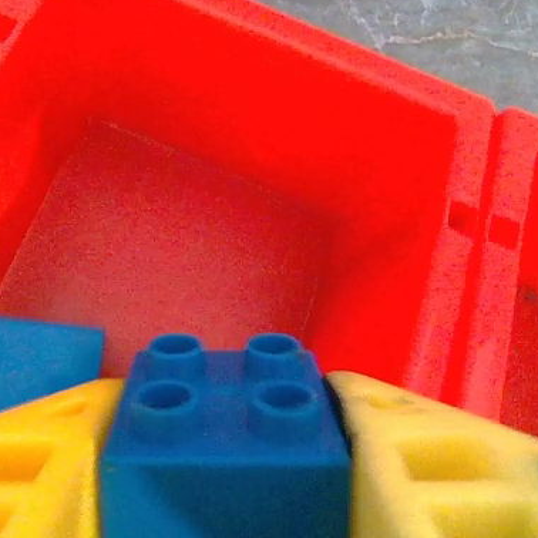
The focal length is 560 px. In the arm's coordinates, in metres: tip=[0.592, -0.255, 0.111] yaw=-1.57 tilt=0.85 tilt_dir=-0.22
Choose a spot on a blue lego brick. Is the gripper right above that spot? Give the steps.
Blue lego brick: pixel (224, 446)
Where the gripper would land: (226, 404)
Gap right in the image: about -0.005 m
Gap up in the image: about -0.005 m
Image right, in the arm's axes = (cos(yaw), sin(yaw)) = (cos(-1.57), sin(-1.57)) = (0.001, -1.000)
Image up, in the arm's axes = (-sin(yaw), cos(yaw)) = (1.000, 0.001)
Move = gap right * image right + gap up * image up = -0.005 * (0.001, -1.000) + (-0.005) * (1.000, 0.001) = (-0.005, 0.005) m
Goal = tip + move = (0.592, -0.255) + (-0.005, 0.005) = (0.587, -0.250) m
Distance to move = sqrt((-0.005)^2 + 0.005^2) = 0.007 m
Lined up (within 0.02 m)? 0.007 < 0.02, so yes
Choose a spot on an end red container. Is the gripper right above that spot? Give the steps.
End red container: pixel (145, 154)
Where the gripper would land: (226, 404)
Gap right in the image: about -0.009 m
Gap up in the image: about 0.086 m
Image right, in the arm's axes = (cos(yaw), sin(yaw)) = (cos(-1.57), sin(-1.57)) = (0.001, -1.000)
Image up, in the arm's axes = (-sin(yaw), cos(yaw)) = (1.000, 0.001)
Move = gap right * image right + gap up * image up = -0.009 * (0.001, -1.000) + 0.086 * (1.000, 0.001) = (0.086, 0.009) m
Goal = tip + move = (0.592, -0.255) + (0.086, 0.009) = (0.678, -0.246) m
Distance to move = sqrt(0.086^2 + 0.009^2) = 0.086 m
Lined up (within 0.02 m)? 0.086 >= 0.02, so no
